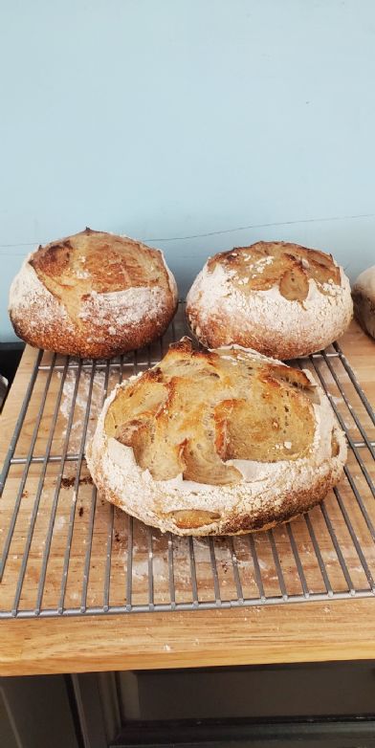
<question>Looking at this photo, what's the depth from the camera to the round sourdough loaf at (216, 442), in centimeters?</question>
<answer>79.8 cm</answer>
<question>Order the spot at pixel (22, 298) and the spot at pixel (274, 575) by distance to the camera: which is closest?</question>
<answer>the spot at pixel (274, 575)</answer>
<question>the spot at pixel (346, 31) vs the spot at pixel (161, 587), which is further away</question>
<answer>the spot at pixel (346, 31)</answer>
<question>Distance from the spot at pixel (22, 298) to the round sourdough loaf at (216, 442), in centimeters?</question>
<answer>32.1 cm</answer>
